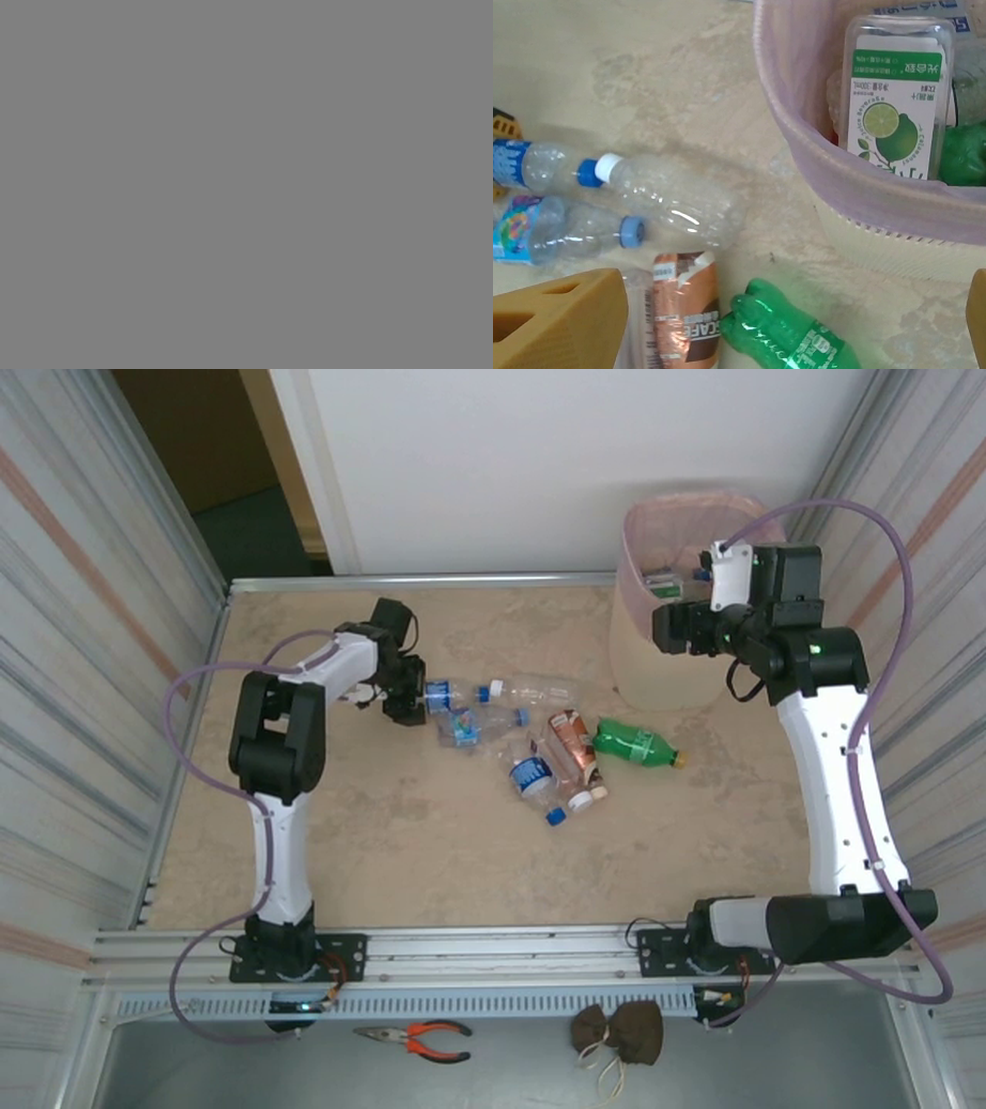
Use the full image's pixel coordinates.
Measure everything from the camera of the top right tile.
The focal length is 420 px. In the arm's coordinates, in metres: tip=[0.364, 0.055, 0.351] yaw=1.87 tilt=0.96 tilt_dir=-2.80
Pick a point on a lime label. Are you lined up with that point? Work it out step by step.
Lime label: at (897, 107)
Going straight down, the gripper lands at: (816, 340)
Gap right in the picture ≈ 0.054 m
Gap up in the picture ≈ 0.124 m
Picture right, in the arm's axes = (cos(yaw), sin(yaw)) = (cos(1.87), sin(1.87)) = (-0.295, 0.956)
Picture up, in the arm's axes = (-sin(yaw), cos(yaw)) = (-0.956, -0.295)
Move = gap right × picture right + gap up × picture up = 0.054 × (-0.295, 0.956) + 0.124 × (-0.956, -0.295) = (-0.134, 0.015) m
New position = tip + move = (0.364, 0.055) + (-0.134, 0.015) = (0.230, 0.070) m
Distance to move = √((-0.134)² + 0.015²) = 0.135 m
Lined up (within 0.02 m)? 0.135 ≥ 0.02, so no
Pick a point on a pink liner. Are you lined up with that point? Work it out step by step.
Pink liner: at (774, 43)
Going straight down, the gripper lands at: (816, 340)
Gap right in the picture ≈ -0.012 m
Gap up in the picture ≈ 0.102 m
Picture right, in the arm's axes = (cos(yaw), sin(yaw)) = (cos(1.87), sin(1.87)) = (-0.295, 0.956)
Picture up, in the arm's axes = (-sin(yaw), cos(yaw)) = (-0.956, -0.295)
Move = gap right × picture right + gap up × picture up = -0.012 × (-0.295, 0.956) + 0.102 × (-0.956, -0.295) = (-0.094, -0.042) m
New position = tip + move = (0.364, 0.055) + (-0.094, -0.042) = (0.270, 0.013) m
Distance to move = √((-0.094)² + (-0.042)²) = 0.103 m
Lined up (within 0.02 m)? 0.103 ≥ 0.02, so no
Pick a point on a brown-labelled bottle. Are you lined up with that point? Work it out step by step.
Brown-labelled bottle: at (683, 316)
Going straight down, the gripper lands at: (816, 340)
Gap right in the picture ≈ -0.113 m
Gap up in the picture ≈ 0.018 m
Picture right, in the arm's axes = (cos(yaw), sin(yaw)) = (cos(1.87), sin(1.87)) = (-0.295, 0.956)
Picture up, in the arm's axes = (-sin(yaw), cos(yaw)) = (-0.956, -0.295)
Move = gap right × picture right + gap up × picture up = -0.113 × (-0.295, 0.956) + 0.018 × (-0.956, -0.295) = (0.016, -0.113) m
New position = tip + move = (0.364, 0.055) + (0.016, -0.113) = (0.380, -0.058) m
Distance to move = √(0.016² + (-0.113)²) = 0.114 m
Lined up (within 0.02 m)? 0.114 ≥ 0.02, so no
